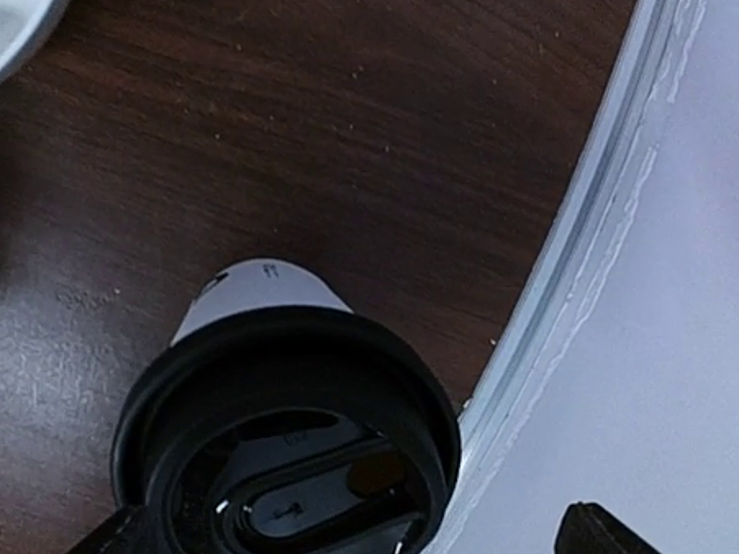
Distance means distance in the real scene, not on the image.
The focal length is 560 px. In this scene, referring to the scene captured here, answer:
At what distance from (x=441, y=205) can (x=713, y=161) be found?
0.490 feet

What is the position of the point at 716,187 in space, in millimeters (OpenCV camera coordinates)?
(175, -43, 239)

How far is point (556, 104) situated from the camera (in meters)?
0.24

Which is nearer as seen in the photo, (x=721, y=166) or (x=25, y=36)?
(x=25, y=36)

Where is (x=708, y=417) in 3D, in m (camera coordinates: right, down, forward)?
(0.148, 0.062, 0.207)

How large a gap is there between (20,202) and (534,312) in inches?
9.57

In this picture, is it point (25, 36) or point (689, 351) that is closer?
point (25, 36)

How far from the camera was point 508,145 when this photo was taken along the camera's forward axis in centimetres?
23.7

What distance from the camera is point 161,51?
19.1 centimetres

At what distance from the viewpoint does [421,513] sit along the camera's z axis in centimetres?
12.3

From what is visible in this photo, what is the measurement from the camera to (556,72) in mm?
233

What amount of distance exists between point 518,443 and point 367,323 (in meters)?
0.22

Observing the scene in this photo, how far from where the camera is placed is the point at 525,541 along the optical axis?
0.28m

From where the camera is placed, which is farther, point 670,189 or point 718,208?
point 670,189

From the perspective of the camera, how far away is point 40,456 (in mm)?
224

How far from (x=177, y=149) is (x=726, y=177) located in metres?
0.26

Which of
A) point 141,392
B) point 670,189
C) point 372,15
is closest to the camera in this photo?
point 141,392

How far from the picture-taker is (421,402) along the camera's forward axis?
0.12m

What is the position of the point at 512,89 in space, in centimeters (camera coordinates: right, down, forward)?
(6.3, -8.2, 23.0)

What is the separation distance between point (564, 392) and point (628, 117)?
0.505ft

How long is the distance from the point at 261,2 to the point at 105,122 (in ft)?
0.25

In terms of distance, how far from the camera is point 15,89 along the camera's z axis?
18.0 centimetres

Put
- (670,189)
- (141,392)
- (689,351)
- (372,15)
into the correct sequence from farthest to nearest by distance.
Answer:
(670,189)
(689,351)
(372,15)
(141,392)
